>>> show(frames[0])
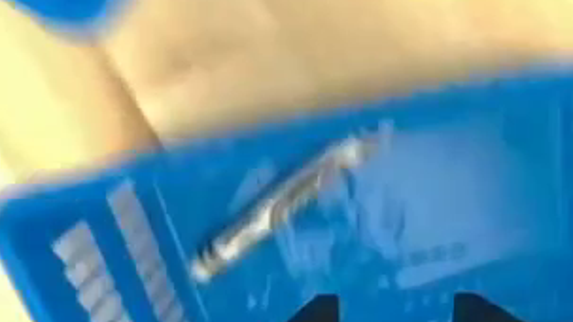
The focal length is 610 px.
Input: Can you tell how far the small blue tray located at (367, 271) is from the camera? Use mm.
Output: 193 millimeters
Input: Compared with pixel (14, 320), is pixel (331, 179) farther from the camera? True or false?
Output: false
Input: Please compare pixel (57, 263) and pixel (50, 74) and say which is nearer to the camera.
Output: pixel (57, 263)
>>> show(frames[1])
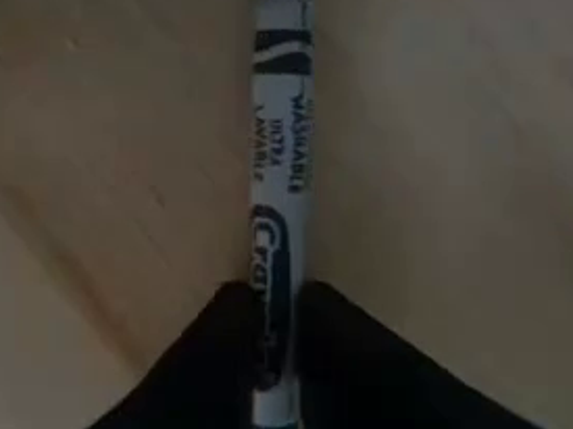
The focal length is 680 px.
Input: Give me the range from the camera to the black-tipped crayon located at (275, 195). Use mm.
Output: 99 millimeters
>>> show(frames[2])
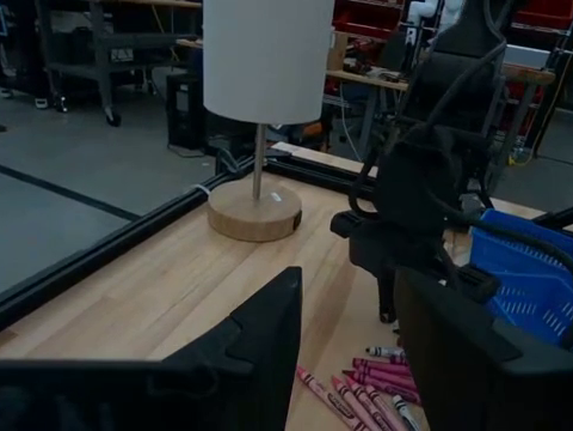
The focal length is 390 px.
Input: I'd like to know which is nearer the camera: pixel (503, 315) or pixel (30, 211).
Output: pixel (503, 315)
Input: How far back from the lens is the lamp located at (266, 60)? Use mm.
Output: 438 millimeters
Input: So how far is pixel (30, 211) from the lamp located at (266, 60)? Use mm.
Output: 2151 millimeters
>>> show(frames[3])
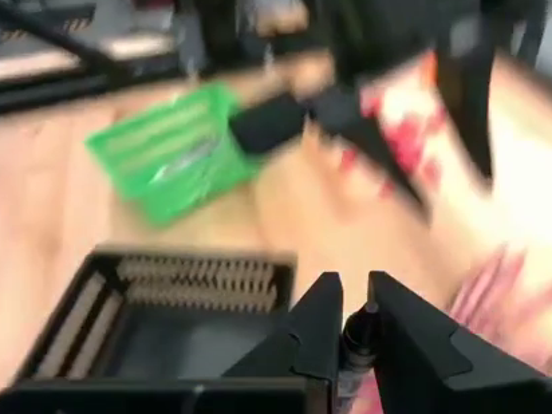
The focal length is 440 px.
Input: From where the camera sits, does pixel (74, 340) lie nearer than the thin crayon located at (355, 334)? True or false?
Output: false
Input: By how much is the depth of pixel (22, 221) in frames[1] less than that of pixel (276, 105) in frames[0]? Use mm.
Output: 76 millimeters
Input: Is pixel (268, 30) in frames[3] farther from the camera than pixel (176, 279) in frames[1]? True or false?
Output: true
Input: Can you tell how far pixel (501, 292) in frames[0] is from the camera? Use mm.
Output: 192 millimeters
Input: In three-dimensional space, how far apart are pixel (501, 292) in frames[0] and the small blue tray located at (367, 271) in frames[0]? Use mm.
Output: 45 millimeters
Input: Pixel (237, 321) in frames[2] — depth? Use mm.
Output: 73 millimeters
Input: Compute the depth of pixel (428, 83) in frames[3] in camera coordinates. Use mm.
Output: 558 millimeters
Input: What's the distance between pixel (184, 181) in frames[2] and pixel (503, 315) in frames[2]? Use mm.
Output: 2428 millimeters
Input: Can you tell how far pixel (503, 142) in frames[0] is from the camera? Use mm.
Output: 175 millimeters
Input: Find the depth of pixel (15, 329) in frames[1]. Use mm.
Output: 105 millimeters
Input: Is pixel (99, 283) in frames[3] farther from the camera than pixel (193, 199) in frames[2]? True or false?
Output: false
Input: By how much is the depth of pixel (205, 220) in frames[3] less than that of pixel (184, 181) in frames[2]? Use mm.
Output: 2196 millimeters
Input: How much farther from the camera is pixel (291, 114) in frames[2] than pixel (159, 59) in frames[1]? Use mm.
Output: 373 millimeters
